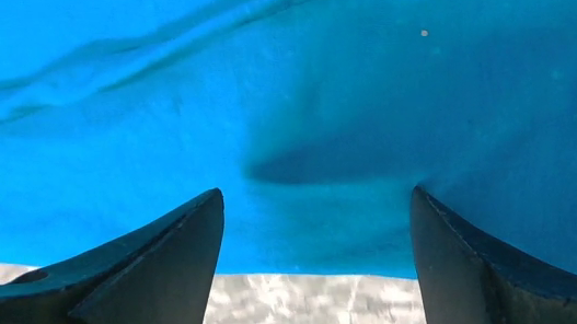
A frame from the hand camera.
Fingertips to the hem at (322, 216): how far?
0.5 inches.
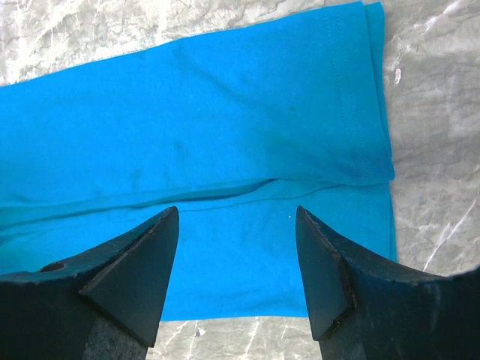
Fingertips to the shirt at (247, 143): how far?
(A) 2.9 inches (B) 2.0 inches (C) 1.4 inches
(A) 2.9 inches
